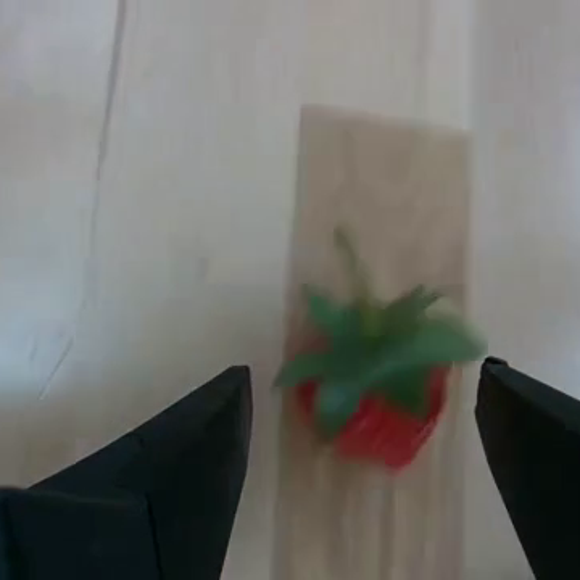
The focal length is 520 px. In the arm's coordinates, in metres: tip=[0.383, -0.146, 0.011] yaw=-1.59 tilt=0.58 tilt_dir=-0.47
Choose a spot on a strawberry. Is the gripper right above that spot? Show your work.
Strawberry: at (376, 387)
Going straight down, the gripper lands at: (360, 386)
Offset right in the picture ≈ -0.002 m
Offset up in the picture ≈ 0.000 m
Picture right, in the arm's axes = (cos(yaw), sin(yaw)) = (cos(-1.59), sin(-1.59)) = (-0.019, -1.000)
Picture up, in the arm's axes = (-sin(yaw), cos(yaw)) = (1.000, -0.019)
Move = offset right × picture right + offset up × picture up = -0.002 × (-0.019, -1.000) + 0.000 × (1.000, -0.019) = (0.000, 0.002) m
New position = tip + move = (0.383, -0.146) + (0.000, 0.002) = (0.383, -0.144) m
Distance to move = √(0.000² + 0.002²) = 0.002 m
Lined up (within 0.02 m)? 0.002 < 0.02, so yes
